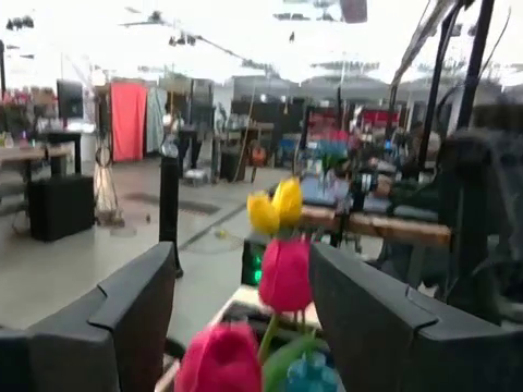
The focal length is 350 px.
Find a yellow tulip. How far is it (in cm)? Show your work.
Pixel: (263, 216)
Endpoints: (258, 192), (267, 234)
Size in pixels = √((267 − 258)² + (234 − 192)²) = 43 px
Physical size ≈ 4.7 cm
Depth = focal length × physical size ÷ size in pixels = 350 × 4.7 ÷ 43 = 38.3 cm
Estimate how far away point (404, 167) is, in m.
2.116
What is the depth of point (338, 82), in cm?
519.0
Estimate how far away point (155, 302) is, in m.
0.078
